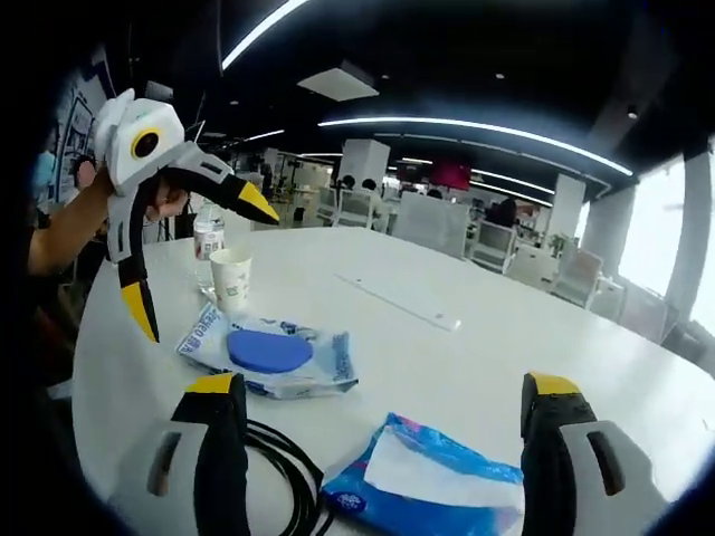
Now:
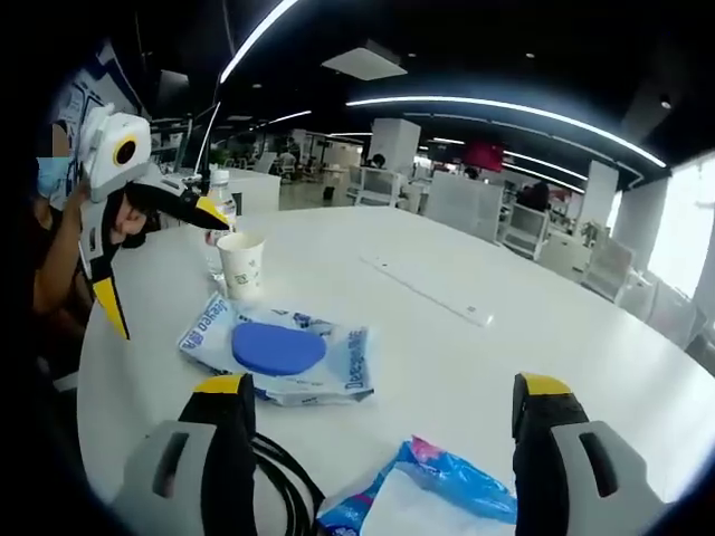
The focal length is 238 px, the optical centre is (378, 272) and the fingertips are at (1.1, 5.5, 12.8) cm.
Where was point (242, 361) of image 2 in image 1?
[239, 362]
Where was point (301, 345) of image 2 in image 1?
[290, 348]
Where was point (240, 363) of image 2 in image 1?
[236, 364]
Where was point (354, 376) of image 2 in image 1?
[340, 370]
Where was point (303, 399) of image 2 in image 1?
[297, 391]
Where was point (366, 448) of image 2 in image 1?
[355, 429]
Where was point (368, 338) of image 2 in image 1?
[349, 340]
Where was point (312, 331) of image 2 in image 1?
[298, 336]
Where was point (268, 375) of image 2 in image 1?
[264, 373]
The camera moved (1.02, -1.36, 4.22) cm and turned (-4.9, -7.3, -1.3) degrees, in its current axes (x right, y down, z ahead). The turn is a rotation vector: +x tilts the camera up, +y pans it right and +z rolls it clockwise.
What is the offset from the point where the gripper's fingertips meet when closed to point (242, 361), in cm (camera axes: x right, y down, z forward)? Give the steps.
Match in image 1: (239, 362)
Lens distortion: large, but it has little effect on this depth
Corrected for the turn = (239, 362) rotated by (4.9, 7.3, 1.3) degrees = (278, 332)
Parallax in x = 278 - 242 = 36 px
Pixels from centre = 278 - 378 = -100 px
Depth = (focal length · move right - pixels from centre · move ahead) / parallax = (238 · 1.02 - (-100) · 4.22) / 36 = (242.76 - (-422)) / 36 = 664.76 / 36 = 18.5 cm
Right of the camera ≈ -12.6 cm
Down from the camera ≈ 8.3 cm
From the fingertips = (right, down, depth) - fingertips = (-12.6, 8.3, 18.5) - (1.1, 5.5, 12.8) = (-13.7, 2.8, 5.7) cm
If I closed now, would that point be between the fingertips? no
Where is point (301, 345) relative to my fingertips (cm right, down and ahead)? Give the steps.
Match in image 1: (290, 348)
Lens distortion: small
Corrected for the turn = (290, 348) rotated by (4.9, 7.3, 1.3) degrees = (323, 322)
Parallax in y = 322 - 345 = -23 px
Pixels from centre = 322 - 272 = 50 px
Depth = (focal length · move down - pixels from centre · move ahead) / parallax = (238 · (-1.36) - 50 · 4.22) / (-23) = (-323.68 - 211) / (-23) = -534.68 / (-23) = 23.2 cm
Right of the camera ≈ -8.1 cm
Down from the camera ≈ 7.7 cm
From the fingertips = (right, down, depth) - fingertips = (-8.1, 7.7, 23.2) - (1.1, 5.5, 12.8) = (-9.2, 2.2, 10.4) cm
If I closed now, would that point be between the fingertips? no
